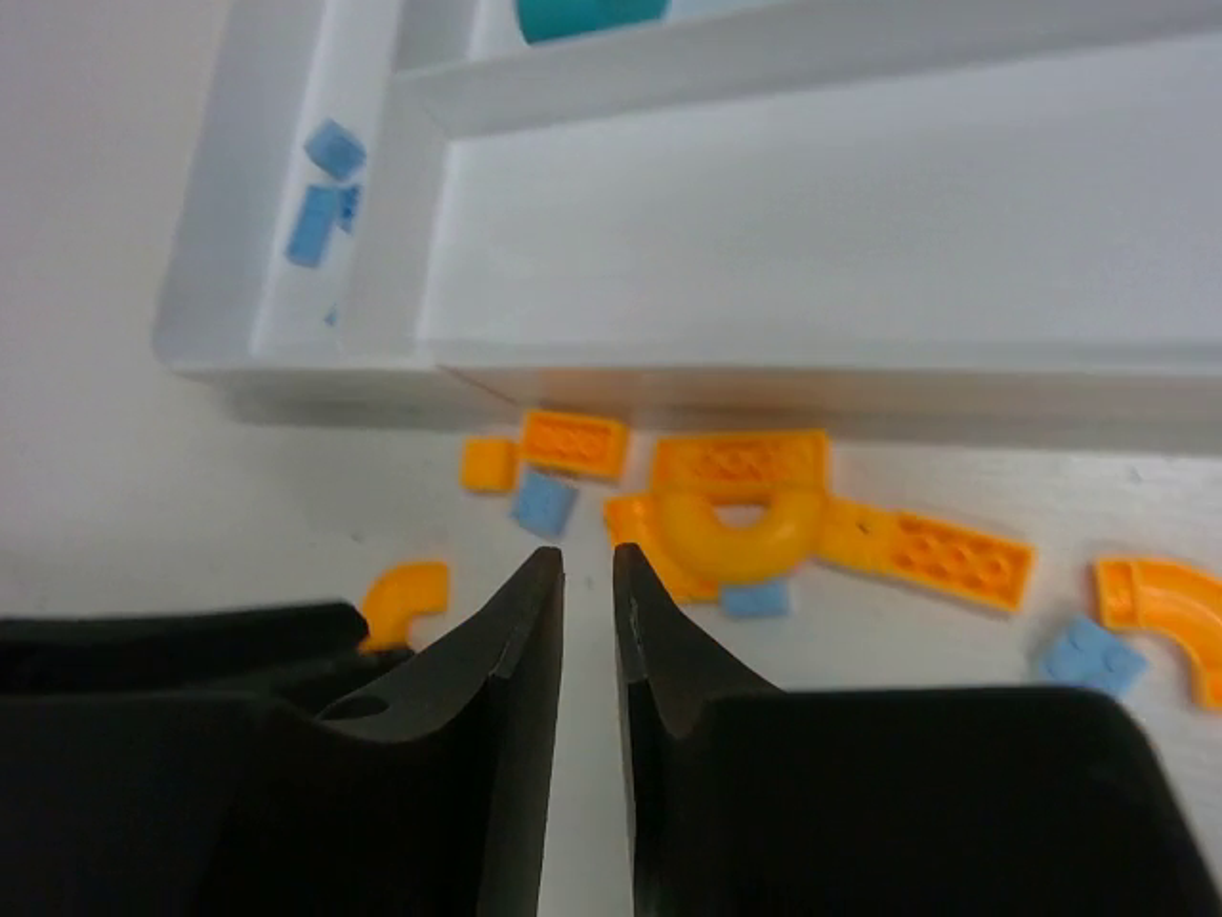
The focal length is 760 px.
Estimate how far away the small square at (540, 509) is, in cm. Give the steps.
Physical size ≈ 1.8 cm
Edge pixels: (533, 531), (553, 477)
Size in pixels = sqrt((553 - 533)^2 + (531 - 477)^2) = 58 px
Distance = focal length * physical size / size in pixels = 760 * 1.8 / 58 = 23.6 cm
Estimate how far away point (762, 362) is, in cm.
17.5
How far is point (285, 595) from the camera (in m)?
0.28
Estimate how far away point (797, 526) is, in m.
0.19
